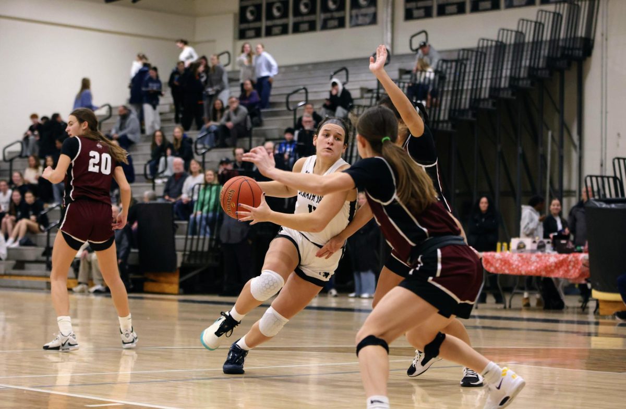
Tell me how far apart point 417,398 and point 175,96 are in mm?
16669

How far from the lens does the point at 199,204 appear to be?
15.8 meters

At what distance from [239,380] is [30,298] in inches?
346

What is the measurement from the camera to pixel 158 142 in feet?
61.0

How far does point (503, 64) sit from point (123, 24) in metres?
12.0

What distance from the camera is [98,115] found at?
2433 centimetres

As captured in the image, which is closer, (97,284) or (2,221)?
(97,284)

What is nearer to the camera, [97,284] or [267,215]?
[267,215]

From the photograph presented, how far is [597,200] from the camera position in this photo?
11.7 metres

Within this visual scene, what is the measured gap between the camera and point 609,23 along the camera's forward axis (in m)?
17.7

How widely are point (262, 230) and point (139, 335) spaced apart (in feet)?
25.4

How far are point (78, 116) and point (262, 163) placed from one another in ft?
10.6

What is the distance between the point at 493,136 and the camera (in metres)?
19.5

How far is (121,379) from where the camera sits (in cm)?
513

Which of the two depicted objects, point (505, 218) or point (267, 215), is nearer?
point (267, 215)

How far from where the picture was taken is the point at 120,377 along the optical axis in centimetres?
517

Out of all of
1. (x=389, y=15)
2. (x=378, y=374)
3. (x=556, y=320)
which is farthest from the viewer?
(x=389, y=15)

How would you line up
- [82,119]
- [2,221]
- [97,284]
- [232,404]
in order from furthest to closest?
[2,221] > [97,284] > [82,119] > [232,404]

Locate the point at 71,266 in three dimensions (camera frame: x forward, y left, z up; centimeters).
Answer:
(1619, 432, -112)

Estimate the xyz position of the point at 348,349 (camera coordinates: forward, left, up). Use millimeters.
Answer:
(7102, -280, -1140)

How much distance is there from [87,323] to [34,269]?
30.2 ft

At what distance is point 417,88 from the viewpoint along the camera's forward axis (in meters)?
16.0

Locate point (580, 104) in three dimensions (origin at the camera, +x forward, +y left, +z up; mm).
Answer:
(17969, -5320, 1984)
